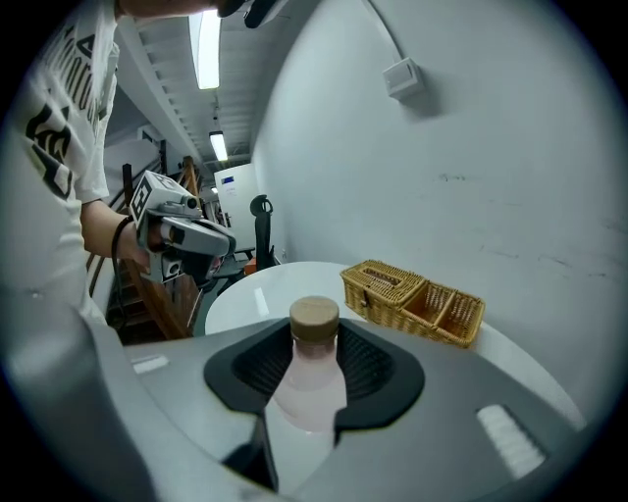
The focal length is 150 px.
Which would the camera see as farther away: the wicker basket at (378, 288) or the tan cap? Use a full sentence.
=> Looking at the wicker basket at (378, 288) and the tan cap, the one further back is the wicker basket.
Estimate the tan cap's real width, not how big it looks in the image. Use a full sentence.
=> Edge to edge, the tan cap spans 1.3 inches.
